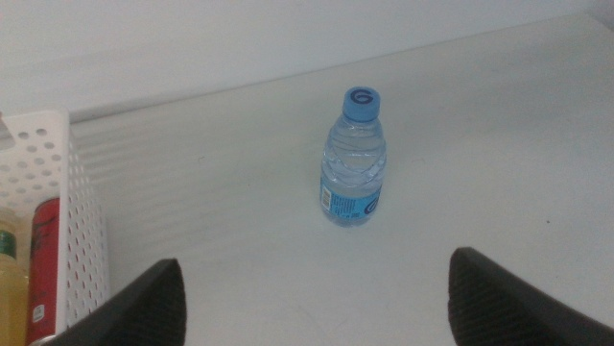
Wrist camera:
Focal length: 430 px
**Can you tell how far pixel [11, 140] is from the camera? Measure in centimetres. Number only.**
39.6

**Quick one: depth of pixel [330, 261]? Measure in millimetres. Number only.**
458

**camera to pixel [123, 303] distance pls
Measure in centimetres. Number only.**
9.0

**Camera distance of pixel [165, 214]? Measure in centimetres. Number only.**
49.8

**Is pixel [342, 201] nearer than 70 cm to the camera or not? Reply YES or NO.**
YES.

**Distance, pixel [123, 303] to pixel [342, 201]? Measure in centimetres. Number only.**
36.2

